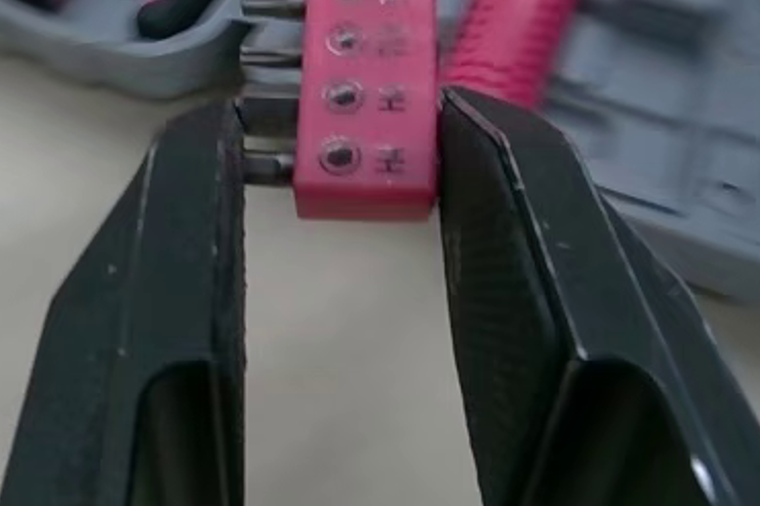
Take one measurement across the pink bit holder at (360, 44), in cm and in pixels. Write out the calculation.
Actual size ≈ 1.6 cm
Edges: (304, 42), (435, 47)
Size in the image = √((435 - 304)² + (47 - 42)²) = 131 px
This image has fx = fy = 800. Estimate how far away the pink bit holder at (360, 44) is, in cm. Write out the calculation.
Distance = focal length × actual size / size in the image = 800 × 1.6 / 131 = 9.8 cm
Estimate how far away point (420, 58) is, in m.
0.10
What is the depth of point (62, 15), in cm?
18.9
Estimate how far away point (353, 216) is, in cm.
9.1
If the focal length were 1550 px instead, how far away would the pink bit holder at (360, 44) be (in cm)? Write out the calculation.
Distance = focal length × actual size / size in the image = 1550 × 1.6 / 131 = 18.9 cm
